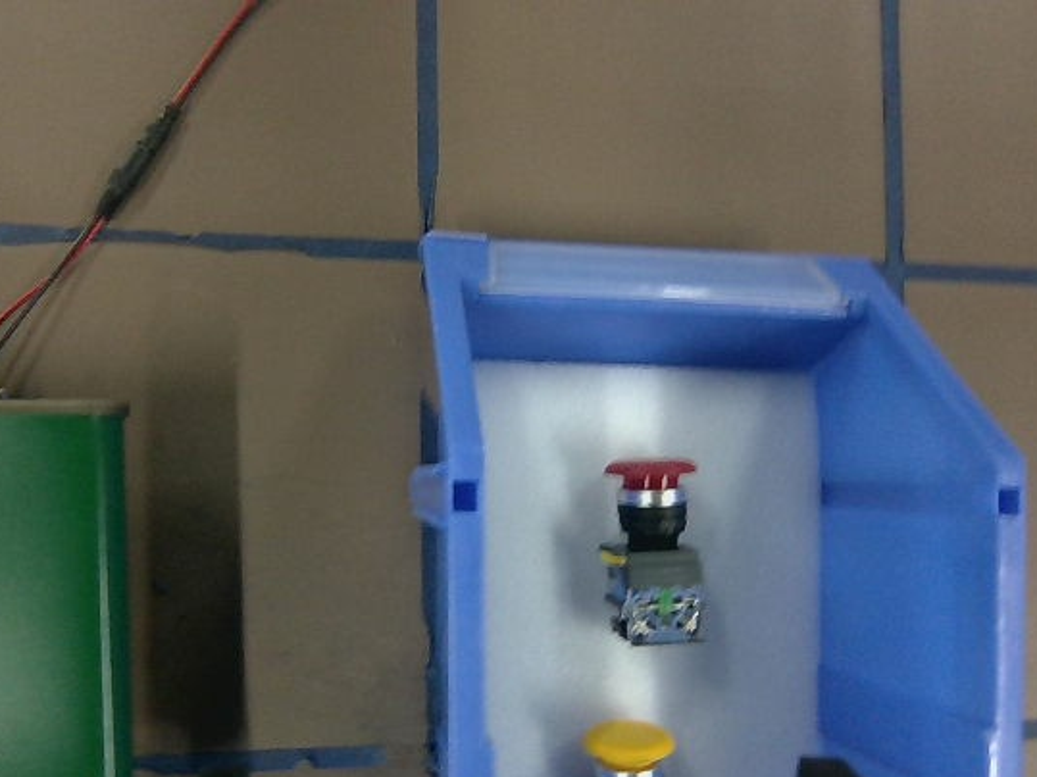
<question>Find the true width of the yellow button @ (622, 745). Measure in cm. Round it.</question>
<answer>4 centimetres</answer>
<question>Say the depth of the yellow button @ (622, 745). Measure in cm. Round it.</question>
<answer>38 centimetres</answer>
